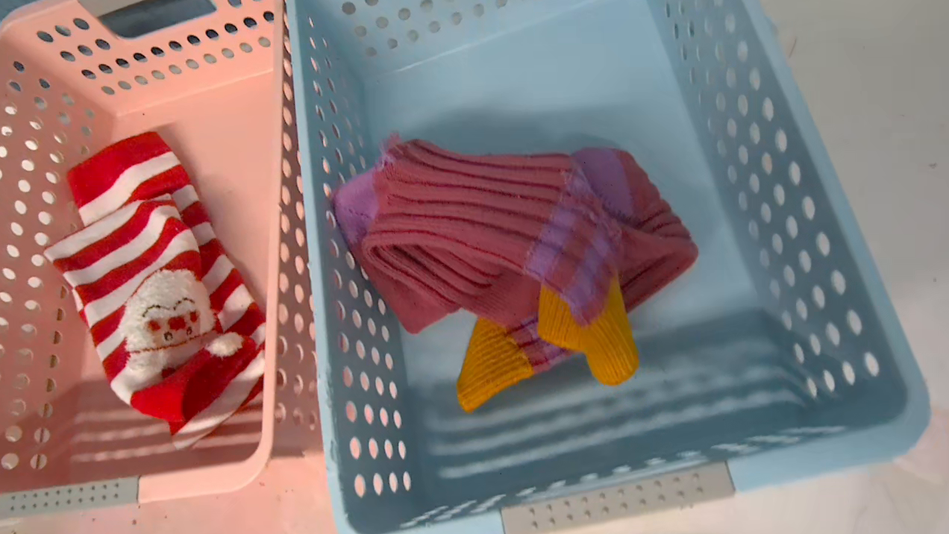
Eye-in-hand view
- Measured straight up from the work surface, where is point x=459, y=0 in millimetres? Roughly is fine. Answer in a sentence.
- It's 40 mm up.
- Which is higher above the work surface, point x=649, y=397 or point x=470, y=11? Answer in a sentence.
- It's point x=470, y=11.
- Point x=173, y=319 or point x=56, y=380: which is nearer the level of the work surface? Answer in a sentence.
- It's point x=56, y=380.
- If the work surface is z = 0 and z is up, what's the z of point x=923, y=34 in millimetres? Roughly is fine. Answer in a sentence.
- It's 0 mm up.
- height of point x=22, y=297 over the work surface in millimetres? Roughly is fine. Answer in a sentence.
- Its height is 50 mm.
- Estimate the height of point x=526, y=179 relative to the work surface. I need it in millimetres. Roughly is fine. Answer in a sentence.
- Its height is 76 mm.
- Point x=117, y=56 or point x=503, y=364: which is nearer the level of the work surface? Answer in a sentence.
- Point x=503, y=364 is lower.
